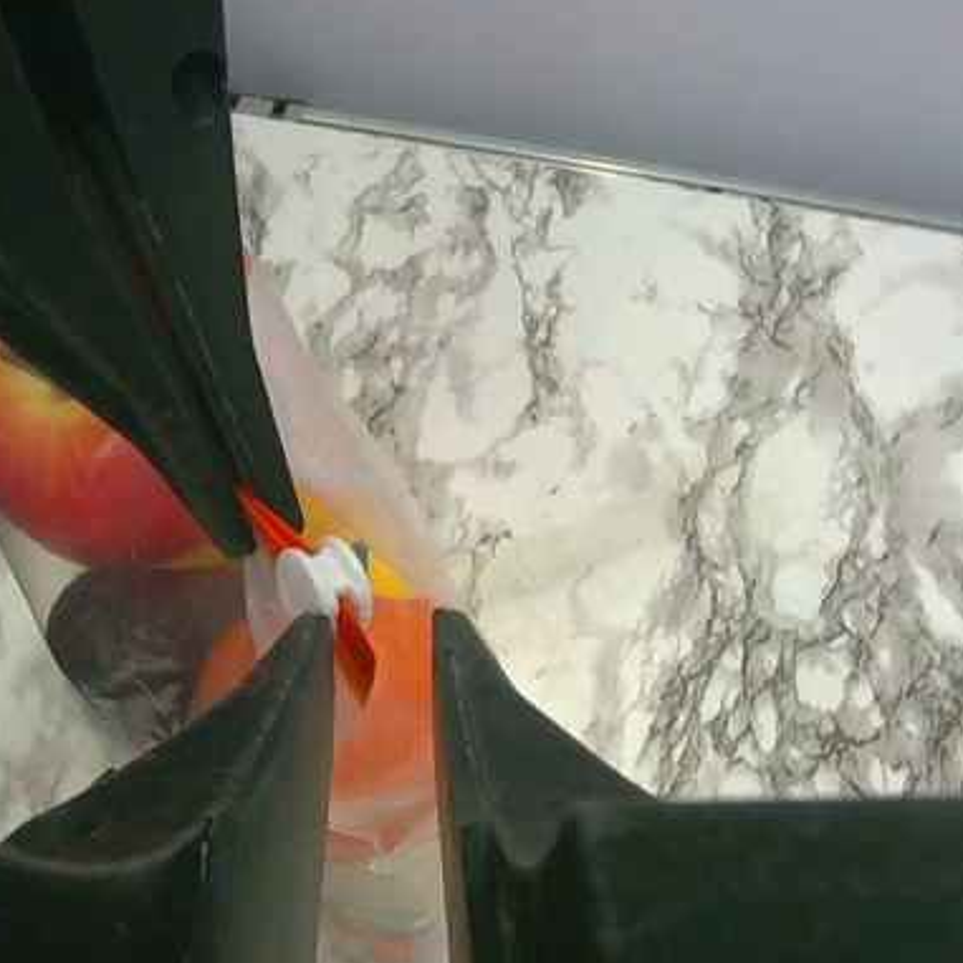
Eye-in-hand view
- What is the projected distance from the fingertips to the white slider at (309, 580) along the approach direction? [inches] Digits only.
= 0.3
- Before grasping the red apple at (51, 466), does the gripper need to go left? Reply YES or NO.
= YES
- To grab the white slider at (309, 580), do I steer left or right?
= left
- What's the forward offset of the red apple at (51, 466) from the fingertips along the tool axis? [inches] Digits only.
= 3.1
